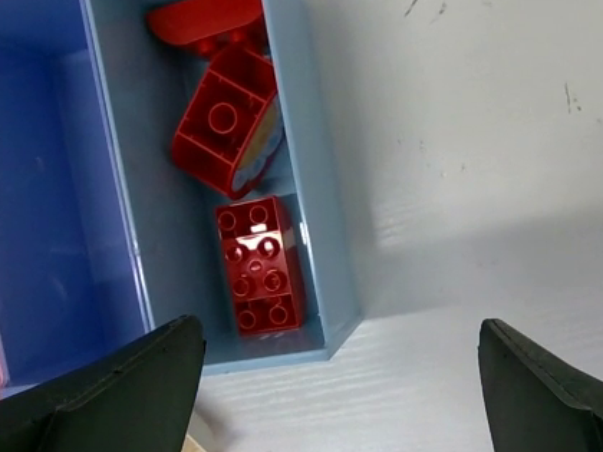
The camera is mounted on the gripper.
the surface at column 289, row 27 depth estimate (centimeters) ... 24
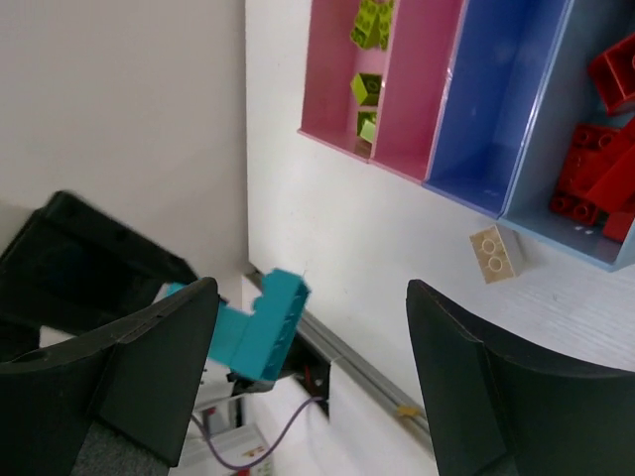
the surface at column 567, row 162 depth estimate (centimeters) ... 27
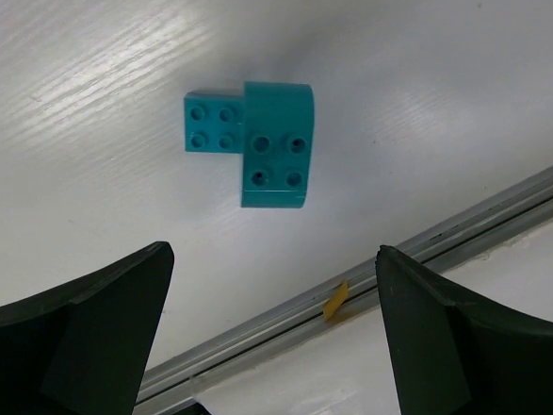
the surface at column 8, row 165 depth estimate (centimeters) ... 23
